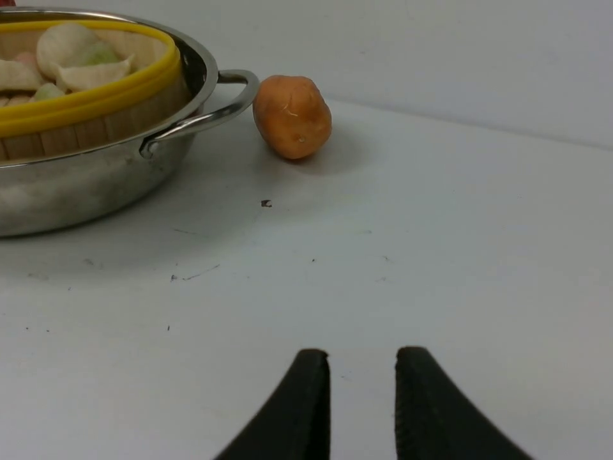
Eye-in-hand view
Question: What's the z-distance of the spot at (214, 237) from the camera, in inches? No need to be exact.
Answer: 16 inches.

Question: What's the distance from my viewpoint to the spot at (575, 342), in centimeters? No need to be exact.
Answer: 33 centimeters.

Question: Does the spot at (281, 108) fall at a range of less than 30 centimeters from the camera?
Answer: No.

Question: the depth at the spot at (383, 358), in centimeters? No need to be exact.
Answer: 32 centimeters.

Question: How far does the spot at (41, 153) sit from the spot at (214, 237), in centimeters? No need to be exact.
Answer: 12 centimeters.

